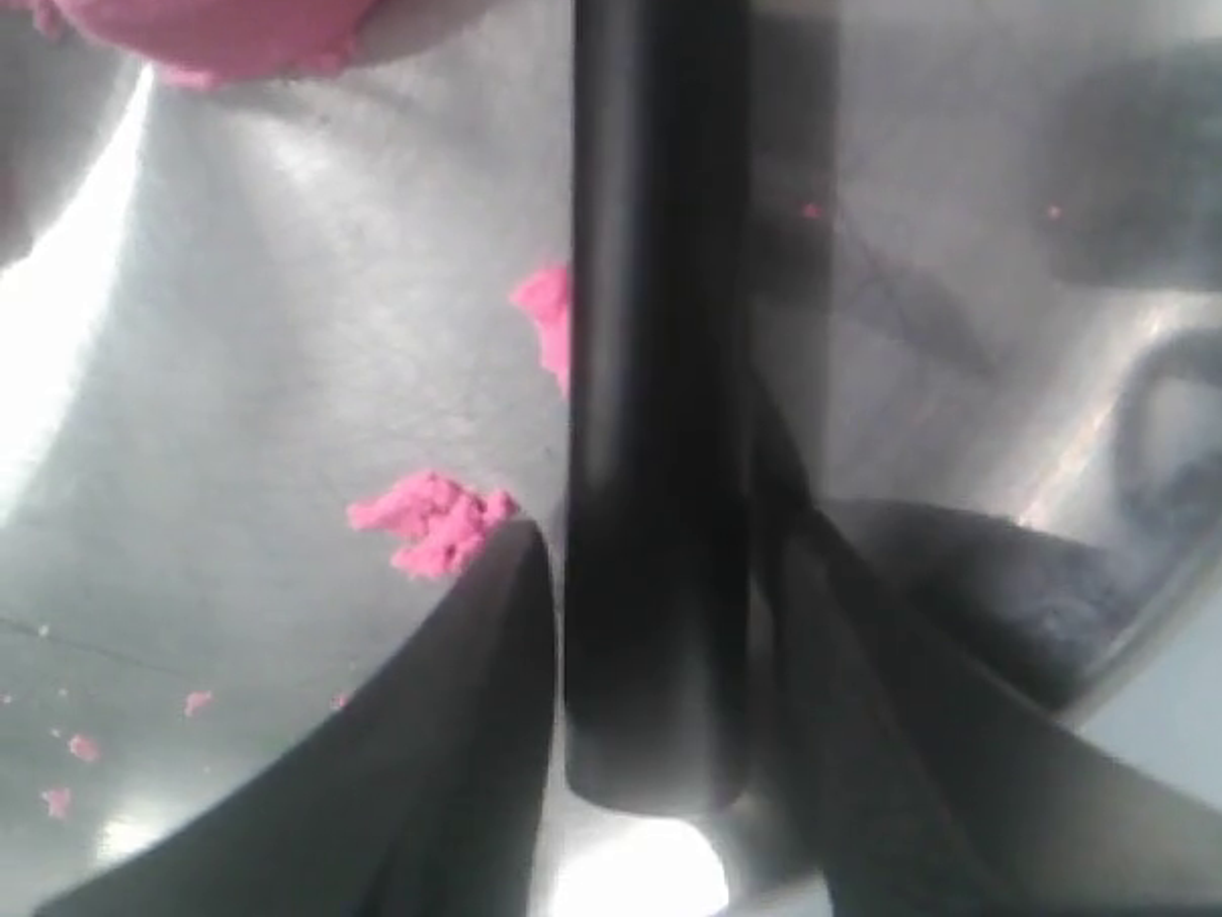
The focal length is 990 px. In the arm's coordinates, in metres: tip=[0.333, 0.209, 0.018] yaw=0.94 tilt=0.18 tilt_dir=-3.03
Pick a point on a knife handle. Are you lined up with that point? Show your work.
Knife handle: at (656, 351)
Where the gripper would land: (657, 664)
Gap right in the image ≈ -0.001 m
Gap up in the image ≈ 0.039 m
Image right, in the arm's axes = (cos(yaw), sin(yaw)) = (cos(0.94), sin(0.94)) = (0.590, 0.808)
Image up, in the arm's axes = (-sin(yaw), cos(yaw)) = (-0.808, 0.590)
Move = gap right × image right + gap up × image up = -0.001 × (0.590, 0.808) + 0.039 × (-0.808, 0.590) = (-0.032, 0.022) m
New position = tip + move = (0.333, 0.209) + (-0.032, 0.022) = (0.301, 0.231) m
Distance to move = √((-0.032)² + 0.022²) = 0.039 m
Lined up (within 0.02 m)? 0.039 ≥ 0.02, so no
